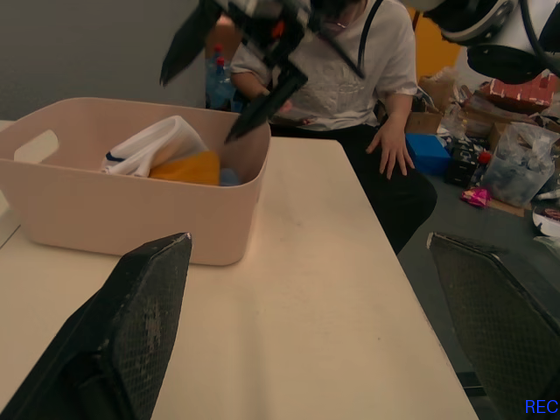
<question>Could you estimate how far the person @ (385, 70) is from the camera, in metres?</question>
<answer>0.919</answer>
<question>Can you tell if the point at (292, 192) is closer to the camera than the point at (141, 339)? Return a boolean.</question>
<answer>false</answer>
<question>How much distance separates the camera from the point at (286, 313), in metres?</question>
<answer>0.292</answer>
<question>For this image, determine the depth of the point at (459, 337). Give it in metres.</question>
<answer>0.086</answer>
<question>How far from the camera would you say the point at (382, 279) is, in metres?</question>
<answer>0.337</answer>
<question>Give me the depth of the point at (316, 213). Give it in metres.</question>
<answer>0.417</answer>
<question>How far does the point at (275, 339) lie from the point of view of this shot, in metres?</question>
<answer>0.270</answer>
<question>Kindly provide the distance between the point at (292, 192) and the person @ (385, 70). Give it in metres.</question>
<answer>0.639</answer>
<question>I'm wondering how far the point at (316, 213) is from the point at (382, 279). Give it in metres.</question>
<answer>0.117</answer>
